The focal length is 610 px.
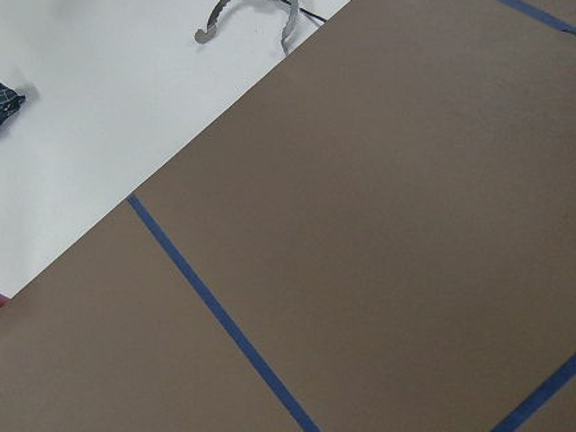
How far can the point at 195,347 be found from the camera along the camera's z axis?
0.535 m

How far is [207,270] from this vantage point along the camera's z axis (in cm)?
56.8

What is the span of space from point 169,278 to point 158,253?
3.1cm

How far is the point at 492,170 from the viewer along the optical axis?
1.737 ft

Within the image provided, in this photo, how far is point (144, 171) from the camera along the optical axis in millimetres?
785

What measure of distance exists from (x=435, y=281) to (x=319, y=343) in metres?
0.106

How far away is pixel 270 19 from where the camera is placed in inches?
33.02

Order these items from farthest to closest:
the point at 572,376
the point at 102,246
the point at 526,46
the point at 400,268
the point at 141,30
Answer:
1. the point at 141,30
2. the point at 102,246
3. the point at 526,46
4. the point at 400,268
5. the point at 572,376

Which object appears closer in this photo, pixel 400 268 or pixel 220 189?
pixel 400 268

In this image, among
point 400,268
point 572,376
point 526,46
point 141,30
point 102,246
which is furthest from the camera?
point 141,30

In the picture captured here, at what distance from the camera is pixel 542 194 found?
50.8cm

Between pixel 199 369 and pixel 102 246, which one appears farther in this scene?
pixel 102 246

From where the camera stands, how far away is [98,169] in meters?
0.812

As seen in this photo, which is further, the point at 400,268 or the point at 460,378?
the point at 400,268

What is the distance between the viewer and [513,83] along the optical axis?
56.2cm

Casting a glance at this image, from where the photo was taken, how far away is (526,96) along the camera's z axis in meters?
0.552

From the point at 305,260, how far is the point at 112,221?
0.714ft

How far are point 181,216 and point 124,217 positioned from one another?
6.7 cm

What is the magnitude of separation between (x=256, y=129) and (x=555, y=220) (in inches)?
11.40

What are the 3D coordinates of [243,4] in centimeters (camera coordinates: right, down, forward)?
(-6.4, -29.9, 86.9)

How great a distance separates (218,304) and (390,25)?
332 millimetres

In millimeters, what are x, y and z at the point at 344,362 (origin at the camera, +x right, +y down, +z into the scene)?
(45, 117, 491)

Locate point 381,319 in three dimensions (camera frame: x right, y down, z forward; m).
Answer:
(0.075, 0.083, 0.499)
